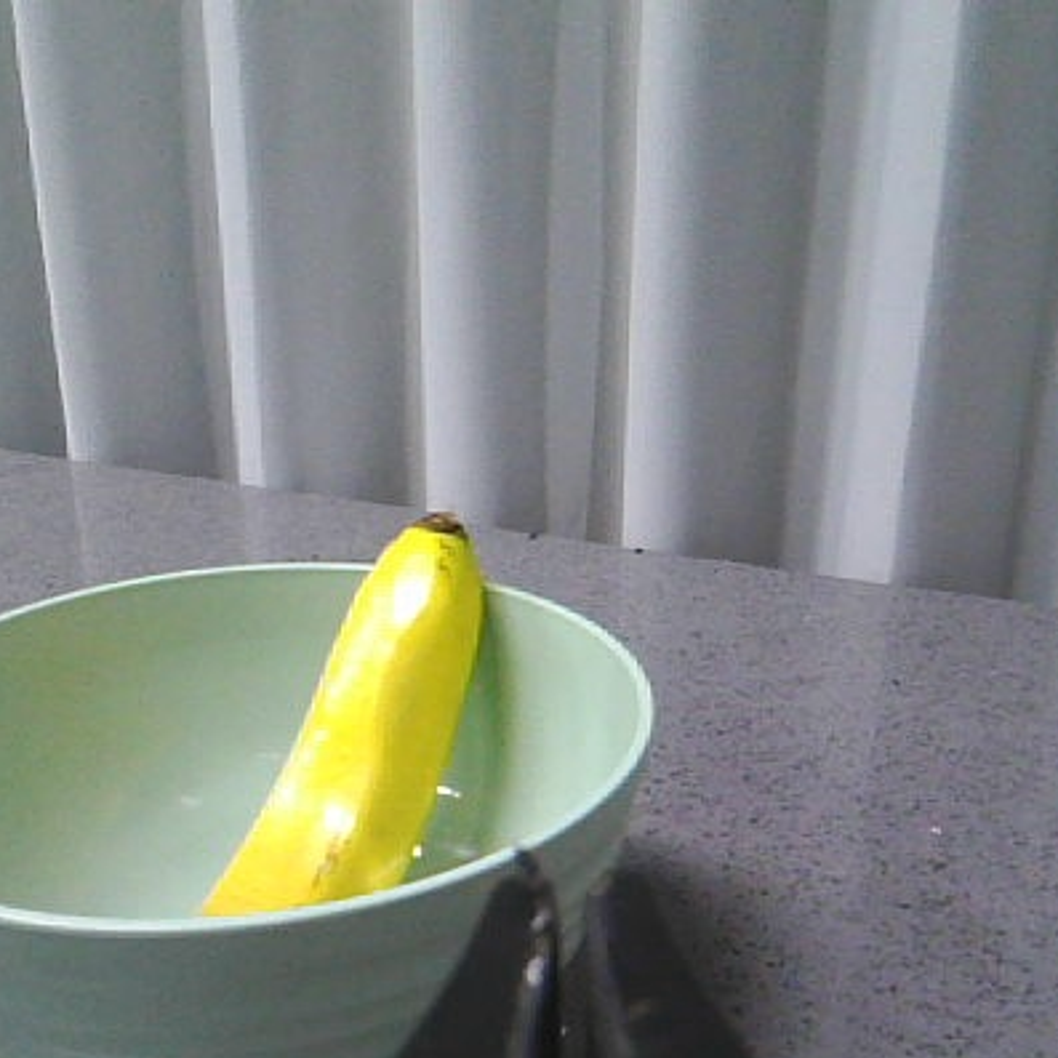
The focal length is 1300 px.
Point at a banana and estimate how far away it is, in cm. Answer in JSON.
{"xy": [345, 814], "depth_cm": 34.8}
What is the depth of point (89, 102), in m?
0.796
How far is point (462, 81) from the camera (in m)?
0.695
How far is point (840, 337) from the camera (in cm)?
67.5
